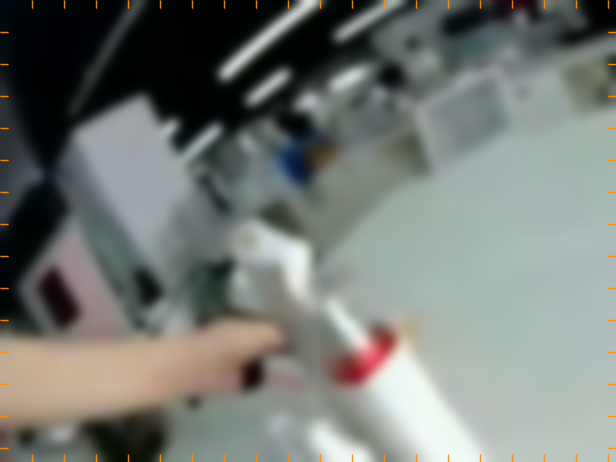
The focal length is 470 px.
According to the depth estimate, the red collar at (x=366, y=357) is 23.4 cm from the camera.
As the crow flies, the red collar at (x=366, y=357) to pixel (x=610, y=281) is 26.1 cm.
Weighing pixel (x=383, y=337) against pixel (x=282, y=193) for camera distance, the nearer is pixel (x=383, y=337).
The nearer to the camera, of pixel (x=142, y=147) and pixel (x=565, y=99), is pixel (x=565, y=99).
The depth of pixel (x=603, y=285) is 35.2 cm.
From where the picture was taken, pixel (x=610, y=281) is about 35.1 cm away.
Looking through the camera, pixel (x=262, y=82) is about 536.4 cm away.
